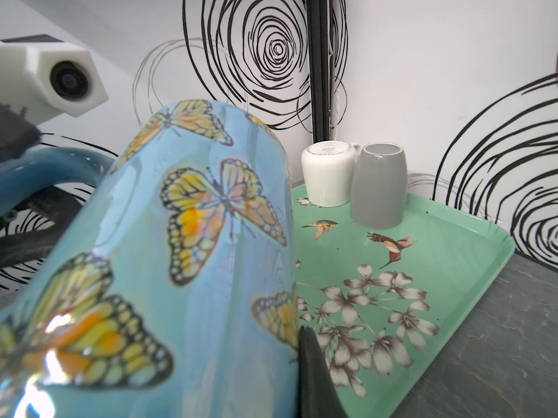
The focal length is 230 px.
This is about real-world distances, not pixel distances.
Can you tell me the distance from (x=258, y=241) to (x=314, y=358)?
0.039 m

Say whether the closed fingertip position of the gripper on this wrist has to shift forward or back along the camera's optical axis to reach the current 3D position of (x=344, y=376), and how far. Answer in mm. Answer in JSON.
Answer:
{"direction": "forward", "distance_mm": 105}

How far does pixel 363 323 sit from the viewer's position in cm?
23.4

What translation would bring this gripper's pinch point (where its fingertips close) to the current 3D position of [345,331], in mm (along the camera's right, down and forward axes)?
(65, 63, 135)

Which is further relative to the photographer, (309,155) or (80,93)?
(309,155)

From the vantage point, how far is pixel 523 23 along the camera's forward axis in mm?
258

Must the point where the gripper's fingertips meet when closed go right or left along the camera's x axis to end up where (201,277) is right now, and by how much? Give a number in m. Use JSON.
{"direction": "left", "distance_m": 0.022}

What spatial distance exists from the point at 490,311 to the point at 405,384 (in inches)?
4.84

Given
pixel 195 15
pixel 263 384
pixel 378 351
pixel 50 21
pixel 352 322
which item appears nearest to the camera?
pixel 263 384

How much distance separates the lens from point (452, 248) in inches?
11.79

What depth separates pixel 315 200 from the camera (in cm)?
42.0

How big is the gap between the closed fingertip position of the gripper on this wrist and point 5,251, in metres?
0.120

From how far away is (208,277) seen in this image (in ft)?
0.217

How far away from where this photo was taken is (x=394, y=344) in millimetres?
215

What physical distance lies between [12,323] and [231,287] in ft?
0.168

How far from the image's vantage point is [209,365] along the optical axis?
0.057 metres

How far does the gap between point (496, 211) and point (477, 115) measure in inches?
5.14

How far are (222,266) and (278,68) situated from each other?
0.502 m

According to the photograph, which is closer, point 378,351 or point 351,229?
point 378,351

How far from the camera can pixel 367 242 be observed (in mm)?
329

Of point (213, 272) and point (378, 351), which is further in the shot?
point (378, 351)

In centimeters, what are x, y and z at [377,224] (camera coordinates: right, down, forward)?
(14.7, 2.2, 34.7)

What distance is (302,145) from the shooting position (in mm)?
577

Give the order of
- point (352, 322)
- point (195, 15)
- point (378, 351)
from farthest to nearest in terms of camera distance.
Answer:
point (195, 15) → point (352, 322) → point (378, 351)

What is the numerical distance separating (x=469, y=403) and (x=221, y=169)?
0.244 m

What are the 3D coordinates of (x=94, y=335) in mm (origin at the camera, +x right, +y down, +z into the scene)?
(-41, 26, 53)

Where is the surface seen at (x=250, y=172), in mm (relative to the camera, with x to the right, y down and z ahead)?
(-11, -14, 94)
